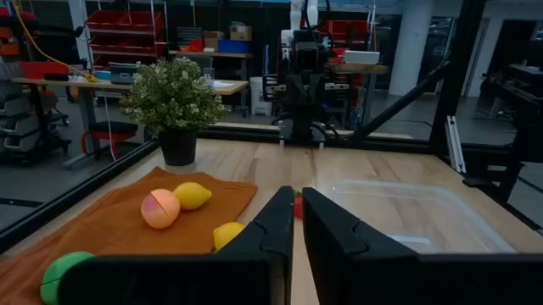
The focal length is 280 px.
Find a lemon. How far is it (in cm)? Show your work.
Position in the image: (191, 193)
Endpoints: (186, 182), (199, 206)
Size in the image = √((199 - 186)² + (206 - 182)²) = 27 px
Physical size ≈ 4.3 cm
Depth = focal length × physical size / size in the image = 280 × 4.3 / 27 = 44.6 cm
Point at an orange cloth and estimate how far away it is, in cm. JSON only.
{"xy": [108, 231], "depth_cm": 35.3}
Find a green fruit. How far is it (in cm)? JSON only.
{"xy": [46, 291], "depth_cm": 24.7}
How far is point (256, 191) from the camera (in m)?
0.505
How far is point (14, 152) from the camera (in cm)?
258.4
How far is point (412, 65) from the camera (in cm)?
474.3
